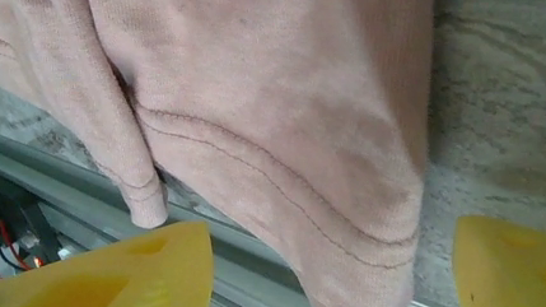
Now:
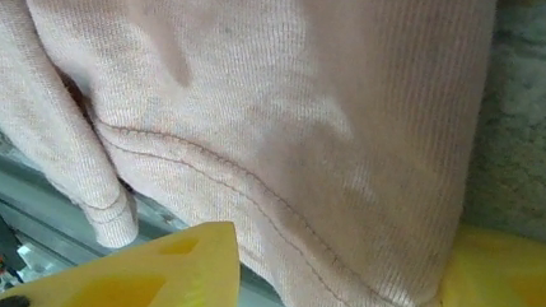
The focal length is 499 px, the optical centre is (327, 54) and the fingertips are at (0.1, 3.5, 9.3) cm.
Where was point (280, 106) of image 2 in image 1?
[284, 84]
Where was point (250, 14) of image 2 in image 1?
[259, 7]
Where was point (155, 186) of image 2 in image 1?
[184, 165]
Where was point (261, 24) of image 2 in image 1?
[267, 14]
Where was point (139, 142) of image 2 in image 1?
[171, 124]
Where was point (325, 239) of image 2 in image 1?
[322, 194]
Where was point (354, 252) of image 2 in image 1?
[345, 200]
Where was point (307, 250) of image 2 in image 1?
[308, 206]
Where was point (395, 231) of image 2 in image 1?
[374, 177]
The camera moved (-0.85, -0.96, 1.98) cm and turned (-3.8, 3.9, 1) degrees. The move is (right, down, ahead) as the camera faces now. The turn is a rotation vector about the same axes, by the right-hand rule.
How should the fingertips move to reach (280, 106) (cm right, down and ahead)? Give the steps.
Same point in image 1: (284, 84)
Lens distortion: small
Without the rotation = (284, 84) rotated by (3.8, -3.9, -1) degrees = (250, 52)
Shift in y = 52 - 106 = -54 px
Pixels from centre = 52 - 54 = -2 px
Depth = (focal length * move down - pixels from centre * move ahead) / shift = (499 * (-0.96) - (-2) * 1.98) / (-54) = (-479.04 - (-3.96)) / (-54) = -475.08 / (-54) = 8.8 cm
Right of the camera = (x - centre x) * depth / focal length = (280 - 327) * 8.8 / 499 = -0.8 cm
Down from the camera = (y - centre y) * depth / focal length = (106 - 54) * 8.8 / 499 = 0.9 cm
Offset = (right, down, depth) - fingertips = (-0.8, 0.9, 8.8) - (0.1, 3.5, 9.3) = (-0.9, -2.6, -0.5) cm
Would closing now pinch that exact spot? no
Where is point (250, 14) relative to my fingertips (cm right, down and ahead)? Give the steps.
Same point in image 1: (259, 7)
Lens distortion: small
Without the rotation = (259, 7) rotated by (3.8, -3.9, -1) degrees = (222, -26)
Shift in y = -26 - 14 = -40 px
Pixels from centre = -26 - 54 = -80 px
Depth = (focal length * move down - pixels from centre * move ahead) / shift = (499 * (-0.96) - (-80) * 1.98) / (-40) = (-479.04 - (-158.4)) / (-40) = -320.64 / (-40) = 8.0 cm
Right of the camera = (x - centre x) * depth / focal length = (250 - 327) * 8.0 / 499 = -1.2 cm
Down from the camera = (y - centre y) * depth / focal length = (14 - 54) * 8.0 / 499 = -0.6 cm
Offset = (right, down, depth) - fingertips = (-1.2, -0.6, 8.0) - (0.1, 3.5, 9.3) = (-1.3, -4.1, -1.3) cm
Would closing now pinch that exact spot? no
